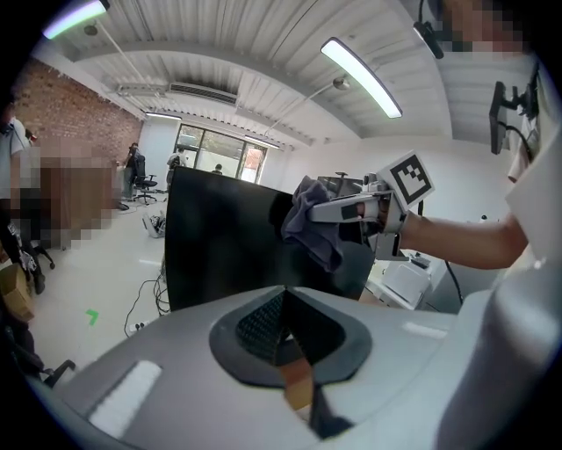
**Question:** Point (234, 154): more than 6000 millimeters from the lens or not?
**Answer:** no

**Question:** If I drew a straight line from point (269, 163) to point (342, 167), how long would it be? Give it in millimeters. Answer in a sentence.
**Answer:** Measured point to point, point (269, 163) and point (342, 167) are 3073 millimeters apart.

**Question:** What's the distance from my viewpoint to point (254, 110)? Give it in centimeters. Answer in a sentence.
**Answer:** Point (254, 110) lies at roughly 263.7 centimeters from the camera.

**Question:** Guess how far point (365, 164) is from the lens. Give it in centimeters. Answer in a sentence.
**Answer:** The estimated depth of point (365, 164) from the camera is 219.0 centimeters.

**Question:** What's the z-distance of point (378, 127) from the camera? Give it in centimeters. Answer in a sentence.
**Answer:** The distance from the camera to point (378, 127) is 182.3 centimeters.

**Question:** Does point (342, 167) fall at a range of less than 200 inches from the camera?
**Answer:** yes

